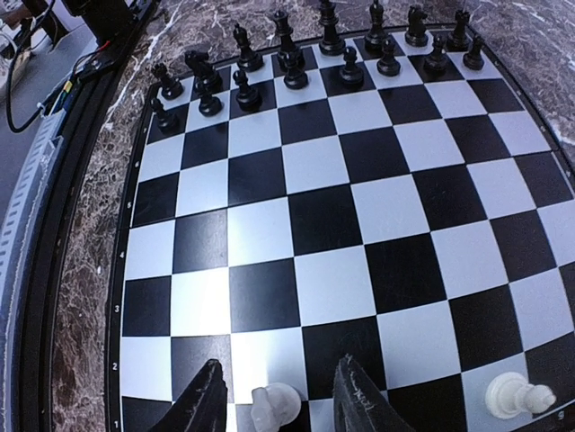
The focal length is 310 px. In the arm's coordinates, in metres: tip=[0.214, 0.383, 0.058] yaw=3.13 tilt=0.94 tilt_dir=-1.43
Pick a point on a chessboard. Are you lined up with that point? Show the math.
Chessboard: at (384, 220)
Where the gripper would land if lowered vertically: (293, 371)
Error right in the picture ≈ 0.043 m
Error up in the picture ≈ 0.064 m
Picture right, in the arm's axes = (cos(yaw), sin(yaw)) = (cos(3.13), sin(3.13)) = (-1.000, 0.012)
Picture up, in the arm's axes = (-sin(yaw), cos(yaw)) = (-0.012, -1.000)
Move = error right · picture right + error up · picture up = 0.043 · (-1.000, 0.012) + 0.064 · (-0.012, -1.000) = (-0.044, -0.063) m
Target = tip + move = (0.214, 0.383) + (-0.044, -0.063) = (0.170, 0.320) m
Length of the move = √((-0.044)² + (-0.063)²) = 0.077 m
Lined up (within 0.02 m)? 0.077 ≥ 0.02, so no
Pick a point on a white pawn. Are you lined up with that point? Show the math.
White pawn: at (509, 396)
Where the gripper would land if lowered vertically: (293, 371)
Error right in the picture ≈ 0.089 m
Error up in the picture ≈ -0.022 m
Picture right, in the arm's axes = (cos(yaw), sin(yaw)) = (cos(3.13), sin(3.13)) = (-1.000, 0.012)
Picture up, in the arm's axes = (-sin(yaw), cos(yaw)) = (-0.012, -1.000)
Move = error right · picture right + error up · picture up = 0.089 · (-1.000, 0.012) + (-0.022) · (-0.012, -1.000) = (-0.089, 0.023) m
Target = tip + move = (0.214, 0.383) + (-0.089, 0.023) = (0.125, 0.406) m
Length of the move = √((-0.089)² + 0.023²) = 0.092 m
Lined up (within 0.02 m)? 0.092 ≥ 0.02, so no
